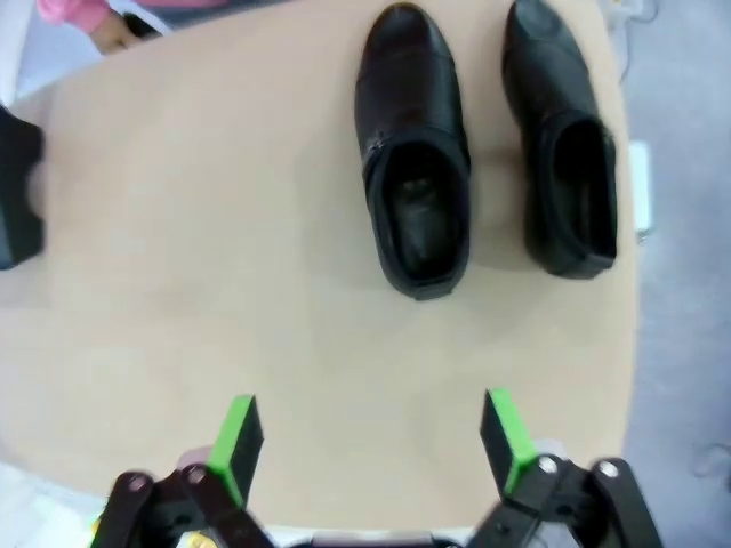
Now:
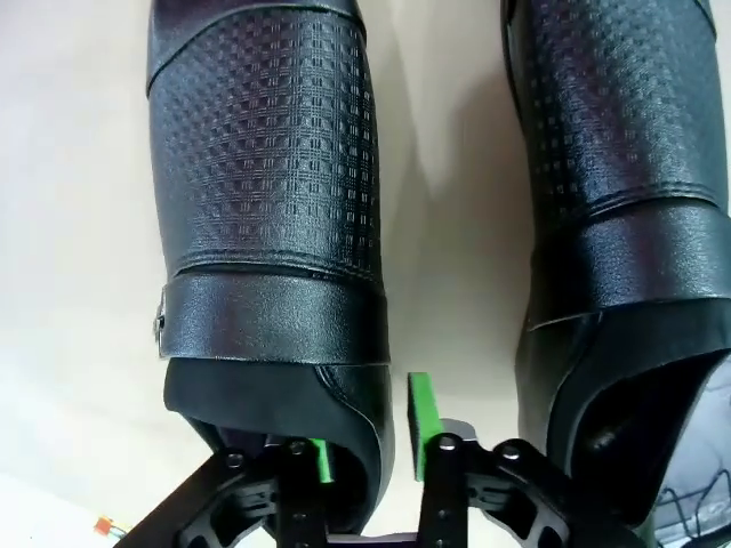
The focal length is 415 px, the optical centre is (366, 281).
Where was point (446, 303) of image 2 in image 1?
[484, 202]
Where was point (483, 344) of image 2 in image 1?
[506, 230]
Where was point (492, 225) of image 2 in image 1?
[504, 159]
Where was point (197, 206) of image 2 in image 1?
[395, 106]
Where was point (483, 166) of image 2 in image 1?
[498, 131]
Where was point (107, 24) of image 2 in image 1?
[325, 52]
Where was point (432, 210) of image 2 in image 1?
[476, 151]
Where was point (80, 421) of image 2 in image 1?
[176, 341]
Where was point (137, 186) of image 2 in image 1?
[325, 132]
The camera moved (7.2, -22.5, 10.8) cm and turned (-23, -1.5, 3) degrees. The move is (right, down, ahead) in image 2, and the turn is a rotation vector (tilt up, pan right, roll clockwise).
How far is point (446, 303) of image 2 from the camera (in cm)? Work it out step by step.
Match in image 1: (484, 202)
Lens distortion: small
Without the rotation = (484, 202) rotated by (23, 1.5, -3) degrees = (509, -7)
Disparity in y = -7 - 303 = -310 px
Pixels from centre = -7 - 281 = -288 px
Depth = (focal length * move down - pixels from centre * move ahead) / disparity = (415 * (-22.5) - (-288) * 10.8) / (-310) = (-9337.5 - (-3110.4)) / (-310) = -6227.1 / (-310) = 20.1 cm
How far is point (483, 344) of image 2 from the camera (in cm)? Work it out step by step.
Match in image 1: (506, 230)
Lens distortion: small
Without the rotation = (506, 230) rotated by (23, 1.5, -3) degrees = (532, 30)
Disparity in y = 30 - 344 = -314 px
Pixels from centre = 30 - 281 = -251 px
Depth = (focal length * move down - pixels from centre * move ahead) / disparity = (415 * (-22.5) - (-251) * 10.8) / (-314) = (-9337.5 - (-2710.8)) / (-314) = -6626.7 / (-314) = 21.1 cm
